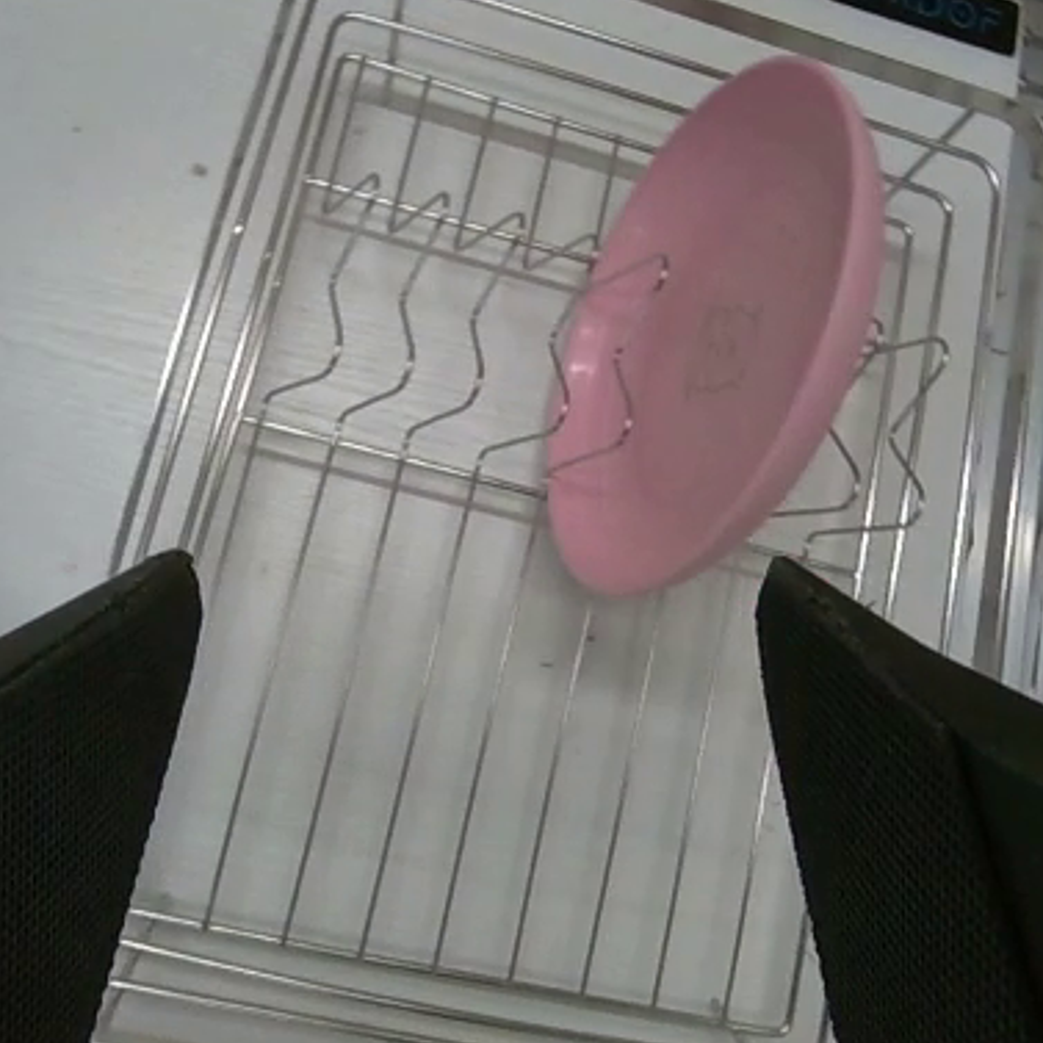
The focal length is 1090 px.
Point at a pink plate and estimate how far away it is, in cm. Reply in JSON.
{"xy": [720, 322], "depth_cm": 40.1}
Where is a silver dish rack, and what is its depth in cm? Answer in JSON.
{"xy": [474, 820], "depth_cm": 45.1}
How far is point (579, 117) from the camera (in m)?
0.512
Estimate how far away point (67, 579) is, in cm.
44.1
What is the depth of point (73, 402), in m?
0.453
